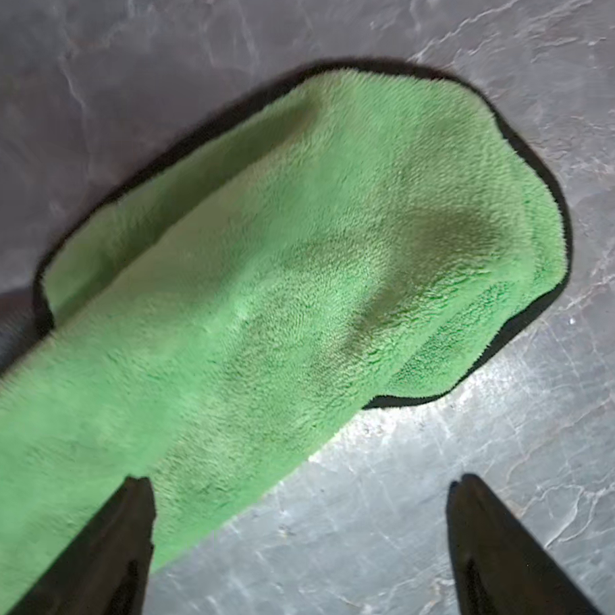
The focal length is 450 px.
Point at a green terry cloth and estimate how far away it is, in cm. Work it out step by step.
Pixel: (316, 267)
Edge pixels: (74, 233), (244, 507)
Size in the image = √((244 − 74)² + (507 − 233)²) = 322 px
True size ≈ 11.6 cm
Depth = focal length × true size ÷ size in the image = 450 × 11.6 ÷ 322 = 16.2 cm
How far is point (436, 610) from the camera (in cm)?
21.2
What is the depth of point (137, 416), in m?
0.16
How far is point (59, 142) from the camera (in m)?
0.18
